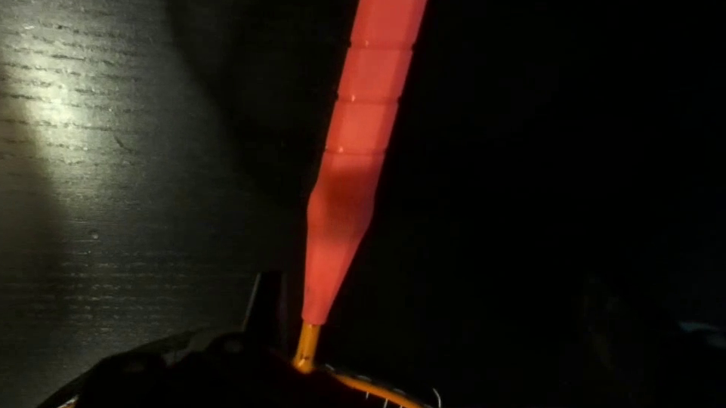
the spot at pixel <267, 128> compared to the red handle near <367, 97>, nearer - the red handle near <367, 97>
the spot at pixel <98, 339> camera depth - 244 millimeters
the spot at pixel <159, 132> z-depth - 220 millimeters
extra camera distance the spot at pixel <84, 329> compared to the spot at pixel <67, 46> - 35 millimeters
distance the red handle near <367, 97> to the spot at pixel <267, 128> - 53 millimeters
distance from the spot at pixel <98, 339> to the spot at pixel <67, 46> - 127 millimeters
